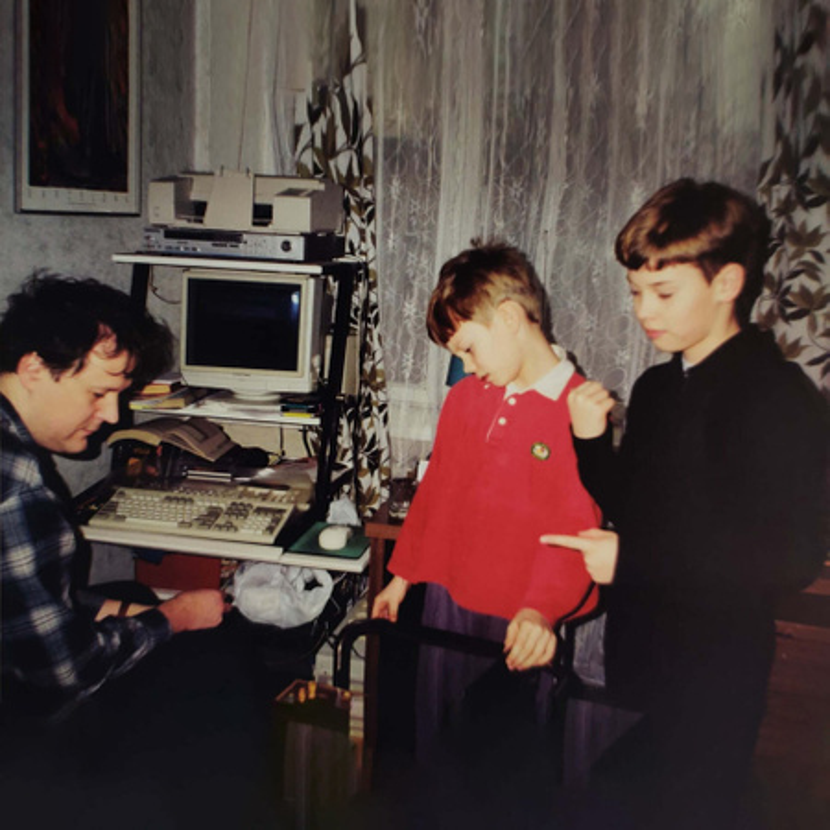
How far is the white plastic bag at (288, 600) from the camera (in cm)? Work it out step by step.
Edge pixels: (230, 588), (328, 602)
Actual size ≈ 28.2 cm
Size in pixels = sqrt((328 - 230)^2 + (602 - 588)^2) = 99 px
Focal length ≈ 780 px
Distance from the camera = focal length * actual size / size in pixels = 780 * 28.2 / 99 = 222.2 cm
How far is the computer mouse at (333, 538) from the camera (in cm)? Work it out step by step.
Edge pixels: (318, 536), (351, 536)
Actual size ≈ 8.3 cm
Size in pixels = 351 - 318 = 33 px
Distance from the camera = focal length * actual size / size in pixels = 780 * 8.3 / 33 = 196.2 cm
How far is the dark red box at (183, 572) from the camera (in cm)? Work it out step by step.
Edge pixels: (134, 572), (221, 572)
Actual size ≈ 26.1 cm
Size in pixels = 221 - 134 = 87 px
Distance from the camera = focal length * actual size / size in pixels = 780 * 26.1 / 87 = 234.0 cm
